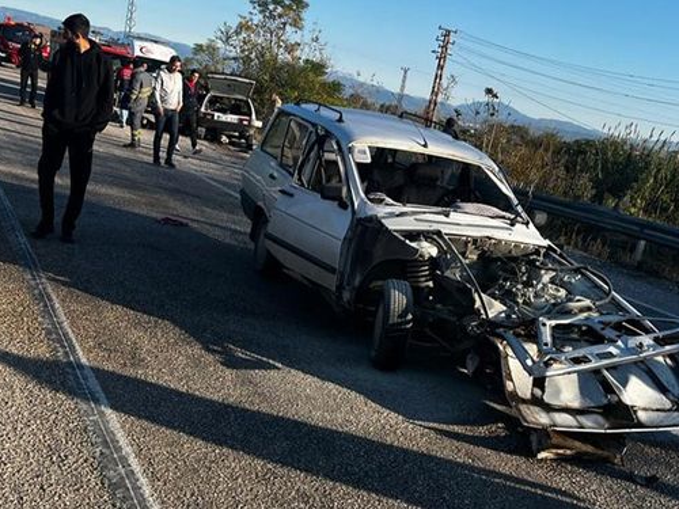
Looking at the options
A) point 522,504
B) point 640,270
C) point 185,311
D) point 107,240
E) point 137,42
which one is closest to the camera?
point 522,504

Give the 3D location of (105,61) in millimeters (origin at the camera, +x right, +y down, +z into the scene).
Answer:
(-2197, -1810, 7470)

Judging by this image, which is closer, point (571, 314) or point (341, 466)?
point (341, 466)

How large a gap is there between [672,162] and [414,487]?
14.5 metres

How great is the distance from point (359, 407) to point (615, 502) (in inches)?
62.5

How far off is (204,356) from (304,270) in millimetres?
1595

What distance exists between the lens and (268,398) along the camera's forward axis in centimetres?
480

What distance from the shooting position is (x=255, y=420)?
4482mm

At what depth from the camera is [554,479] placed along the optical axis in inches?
170

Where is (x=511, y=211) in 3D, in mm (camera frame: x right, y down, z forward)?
(1561, -395, 7119)

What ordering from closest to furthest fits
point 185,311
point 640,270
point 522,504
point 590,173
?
point 522,504 → point 185,311 → point 640,270 → point 590,173

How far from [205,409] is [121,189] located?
7.50 metres

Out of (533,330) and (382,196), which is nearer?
(533,330)

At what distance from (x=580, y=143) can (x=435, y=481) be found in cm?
2028

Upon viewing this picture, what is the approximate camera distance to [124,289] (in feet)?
21.6

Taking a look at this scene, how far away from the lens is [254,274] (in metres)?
7.94

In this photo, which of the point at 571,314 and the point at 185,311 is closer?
the point at 571,314

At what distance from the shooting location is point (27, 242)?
294 inches

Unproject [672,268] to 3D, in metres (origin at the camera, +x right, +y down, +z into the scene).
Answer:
(5.45, 0.22, 12.74)

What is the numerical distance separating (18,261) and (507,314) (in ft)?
13.7

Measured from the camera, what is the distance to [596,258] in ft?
44.4

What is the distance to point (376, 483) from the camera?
13.0 ft

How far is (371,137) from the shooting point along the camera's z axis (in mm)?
6913
